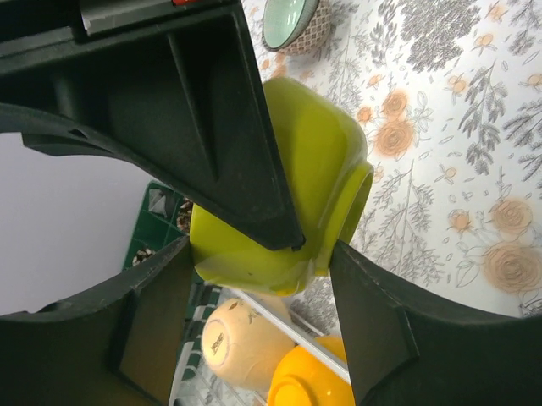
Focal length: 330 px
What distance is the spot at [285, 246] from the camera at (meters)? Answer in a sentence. The distance from the camera to the spot at [285, 246] is 0.123 m.
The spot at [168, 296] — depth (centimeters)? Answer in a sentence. The distance from the camera to the spot at [168, 296] is 11.0 cm.
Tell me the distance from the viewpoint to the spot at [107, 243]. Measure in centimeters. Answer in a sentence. The spot at [107, 243] is at a depth of 65.4 cm.
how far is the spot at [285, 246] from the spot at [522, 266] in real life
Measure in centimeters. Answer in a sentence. As the crow flies, the spot at [522, 266] to the spot at [285, 246] is 23.8 cm.
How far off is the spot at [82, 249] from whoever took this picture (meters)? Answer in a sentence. The depth of the spot at [82, 249] is 0.626 m.
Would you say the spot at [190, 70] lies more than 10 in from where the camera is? Nope
